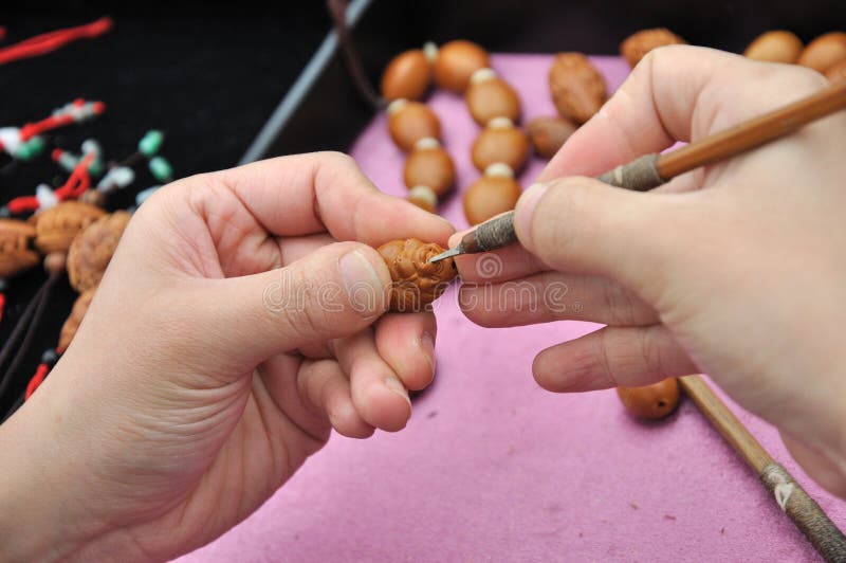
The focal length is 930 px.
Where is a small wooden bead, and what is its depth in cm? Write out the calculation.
Position in the image: (650, 399)
Edge pixels: (622, 402), (678, 396)
Apparent span = √((678 − 622)² + (402 − 396)²) = 56 px
Physical span ≈ 1.7 cm
Distance = focal length × physical span / apparent span = 930 × 1.7 / 56 = 28.2 cm
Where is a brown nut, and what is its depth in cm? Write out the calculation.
Position in the image: (94, 250)
Edge pixels: (72, 286), (118, 211)
Apparent span = √((118 − 72)² + (286 − 211)²) = 88 px
Physical span ≈ 3.1 cm
Distance = focal length × physical span / apparent span = 930 × 3.1 / 88 = 32.8 cm
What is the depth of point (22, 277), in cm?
36.9
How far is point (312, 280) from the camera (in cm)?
21.9
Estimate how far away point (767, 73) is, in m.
0.204
